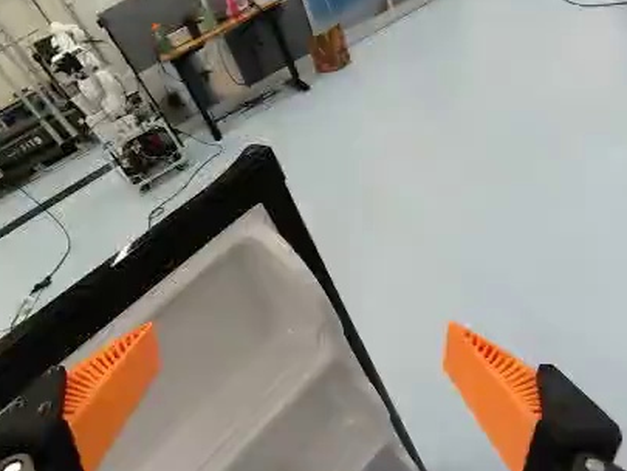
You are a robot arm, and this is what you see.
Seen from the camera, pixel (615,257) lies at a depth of 1034 mm.
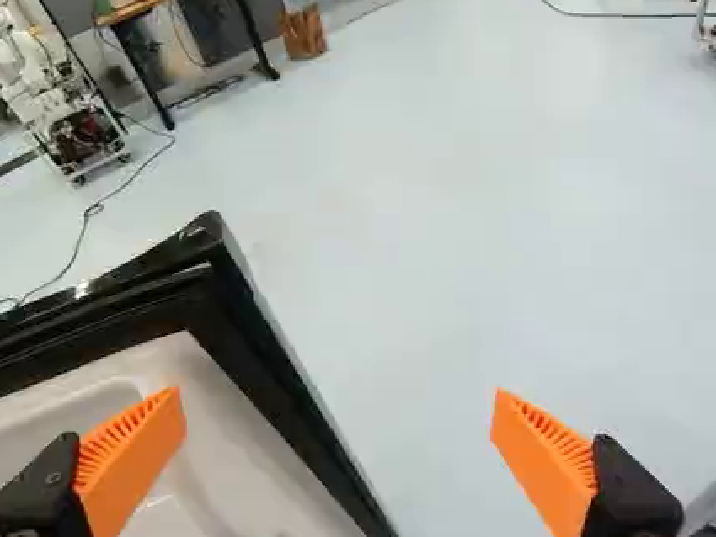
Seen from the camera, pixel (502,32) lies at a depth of 2710 mm.
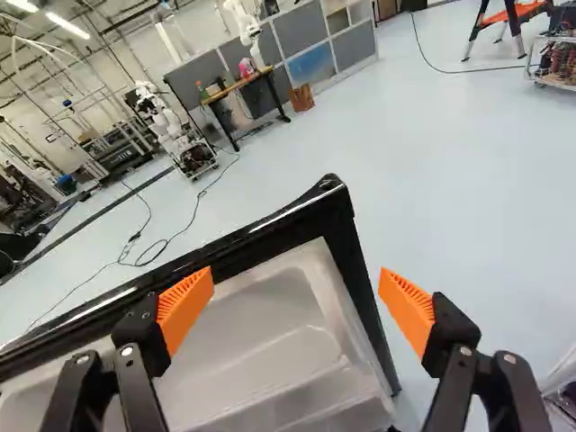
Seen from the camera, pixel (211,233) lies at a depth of 1753 mm.
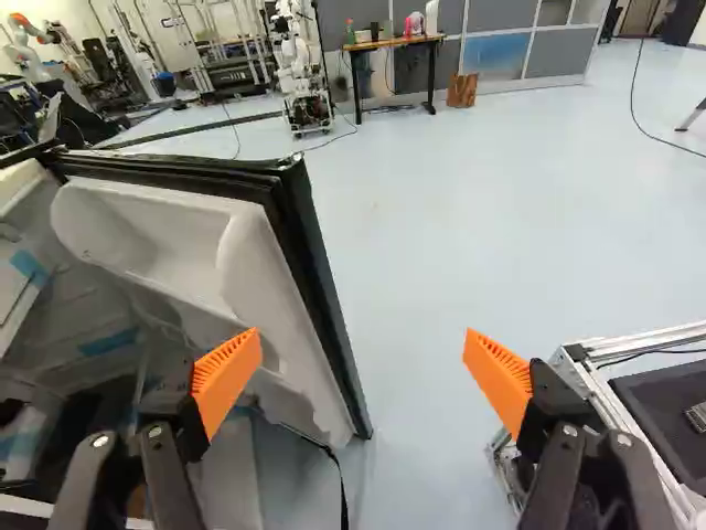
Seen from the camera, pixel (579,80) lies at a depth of 3377 mm.
